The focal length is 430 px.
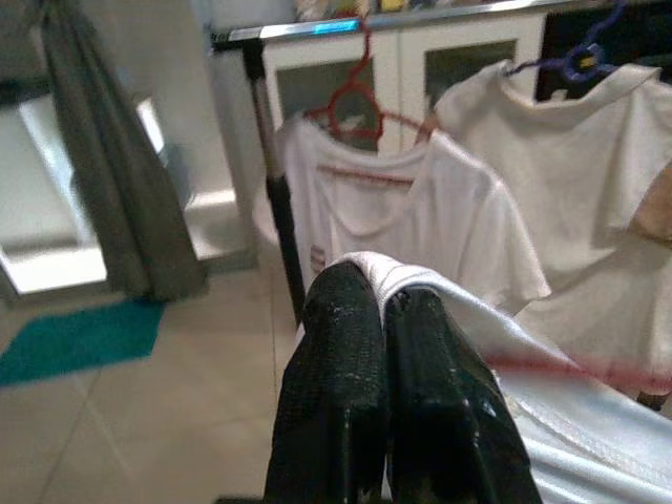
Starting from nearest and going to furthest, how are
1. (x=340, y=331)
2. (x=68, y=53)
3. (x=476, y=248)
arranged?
(x=340, y=331) → (x=476, y=248) → (x=68, y=53)

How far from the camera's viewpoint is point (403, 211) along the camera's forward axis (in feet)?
1.733

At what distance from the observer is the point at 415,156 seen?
489 mm

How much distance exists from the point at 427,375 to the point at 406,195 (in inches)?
18.33

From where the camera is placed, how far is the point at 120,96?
3.759 feet

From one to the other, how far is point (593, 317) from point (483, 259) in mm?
305

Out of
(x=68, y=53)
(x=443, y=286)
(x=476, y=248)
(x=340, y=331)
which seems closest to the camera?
(x=340, y=331)

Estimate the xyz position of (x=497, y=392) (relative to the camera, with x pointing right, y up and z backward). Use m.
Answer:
(0.024, -0.021, -0.066)

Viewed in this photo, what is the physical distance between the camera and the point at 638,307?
62.4cm

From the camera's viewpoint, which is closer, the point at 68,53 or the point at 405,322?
the point at 405,322

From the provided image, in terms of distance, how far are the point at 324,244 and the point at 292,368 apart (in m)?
0.553

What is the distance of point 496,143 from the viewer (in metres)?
0.614

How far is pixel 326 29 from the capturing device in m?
0.454

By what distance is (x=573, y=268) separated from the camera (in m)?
0.635

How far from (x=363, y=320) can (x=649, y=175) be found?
59.8 centimetres

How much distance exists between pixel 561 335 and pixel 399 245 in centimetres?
35.1

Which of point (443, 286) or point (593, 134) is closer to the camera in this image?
point (443, 286)

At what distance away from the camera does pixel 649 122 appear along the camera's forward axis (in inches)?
20.01

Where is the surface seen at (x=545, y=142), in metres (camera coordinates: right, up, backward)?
(0.274, 0.149, -0.581)

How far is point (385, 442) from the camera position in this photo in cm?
6.2

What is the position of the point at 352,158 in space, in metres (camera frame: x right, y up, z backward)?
(0.012, 0.118, -0.539)

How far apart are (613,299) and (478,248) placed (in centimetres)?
30.4
